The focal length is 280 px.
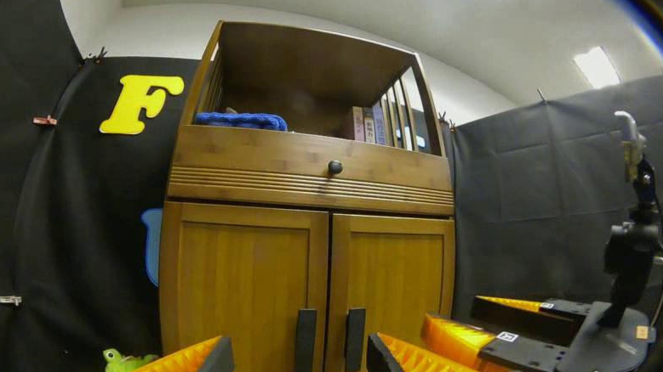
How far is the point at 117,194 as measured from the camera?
0.703 meters

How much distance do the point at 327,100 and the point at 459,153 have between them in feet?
2.940

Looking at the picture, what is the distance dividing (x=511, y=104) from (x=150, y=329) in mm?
3844

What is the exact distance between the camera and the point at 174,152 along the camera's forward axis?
1.414 ft

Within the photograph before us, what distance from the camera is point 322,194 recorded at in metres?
0.489

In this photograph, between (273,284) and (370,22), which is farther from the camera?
(370,22)

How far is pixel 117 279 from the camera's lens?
630 millimetres

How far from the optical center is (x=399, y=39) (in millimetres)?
2148

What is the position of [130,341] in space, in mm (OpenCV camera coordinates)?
(-661, 587, 580)

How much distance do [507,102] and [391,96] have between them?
259.7cm

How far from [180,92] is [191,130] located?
0.648 metres

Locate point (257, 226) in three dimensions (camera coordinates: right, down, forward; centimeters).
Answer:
(-12.4, 7.6, 43.8)

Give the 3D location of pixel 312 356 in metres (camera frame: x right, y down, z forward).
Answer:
(-0.022, 0.325, 0.376)

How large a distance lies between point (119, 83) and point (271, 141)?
0.886 metres

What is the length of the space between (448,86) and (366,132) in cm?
180.9

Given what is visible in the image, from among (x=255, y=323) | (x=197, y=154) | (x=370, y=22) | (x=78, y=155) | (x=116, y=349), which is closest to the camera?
(x=255, y=323)

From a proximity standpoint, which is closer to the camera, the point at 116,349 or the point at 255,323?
the point at 255,323

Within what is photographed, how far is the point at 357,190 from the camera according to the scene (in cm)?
51.2

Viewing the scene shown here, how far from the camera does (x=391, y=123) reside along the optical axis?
897 mm

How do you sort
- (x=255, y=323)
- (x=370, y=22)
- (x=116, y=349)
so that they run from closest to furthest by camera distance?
(x=255, y=323), (x=116, y=349), (x=370, y=22)

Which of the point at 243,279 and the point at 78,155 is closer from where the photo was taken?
the point at 243,279

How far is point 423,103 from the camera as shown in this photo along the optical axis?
719 millimetres

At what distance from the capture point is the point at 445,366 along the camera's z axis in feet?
0.288
